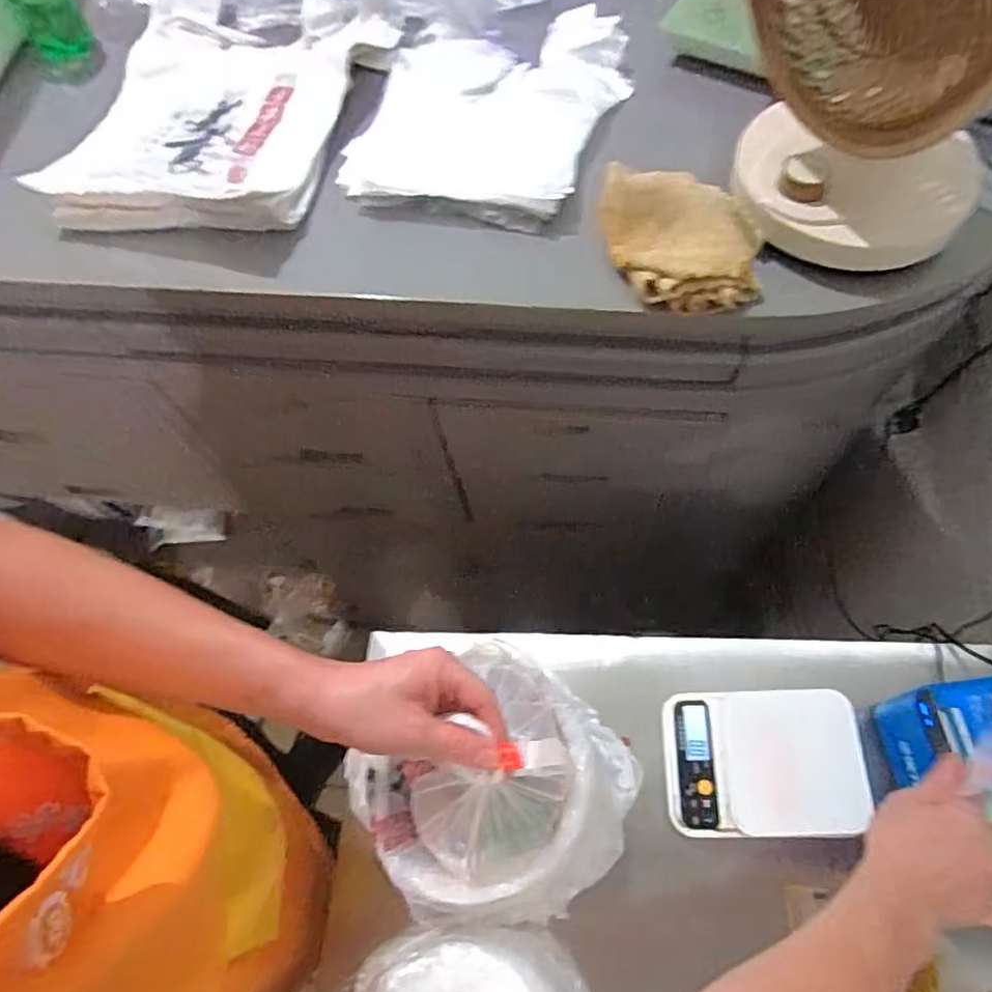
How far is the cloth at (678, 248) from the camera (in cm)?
51.5
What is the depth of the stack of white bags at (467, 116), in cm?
60.1
